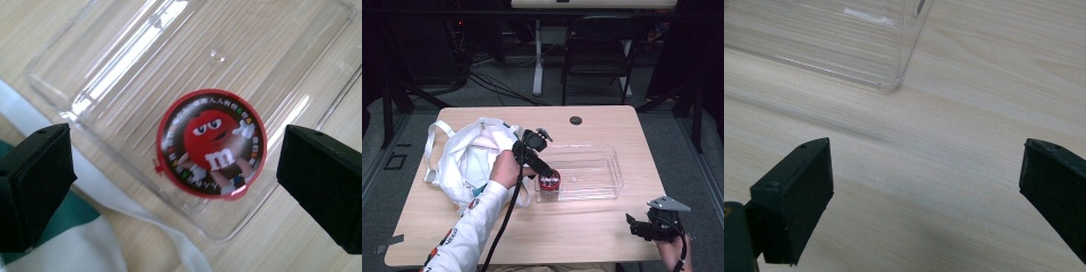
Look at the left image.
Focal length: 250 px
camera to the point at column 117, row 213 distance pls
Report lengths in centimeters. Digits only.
21.0
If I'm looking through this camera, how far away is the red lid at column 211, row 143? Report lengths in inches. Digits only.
5.7
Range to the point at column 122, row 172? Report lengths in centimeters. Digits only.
21.4
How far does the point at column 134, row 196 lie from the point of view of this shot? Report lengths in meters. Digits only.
0.213
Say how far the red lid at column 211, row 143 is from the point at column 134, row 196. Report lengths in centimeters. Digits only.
10.3
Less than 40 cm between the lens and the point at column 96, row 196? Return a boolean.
True
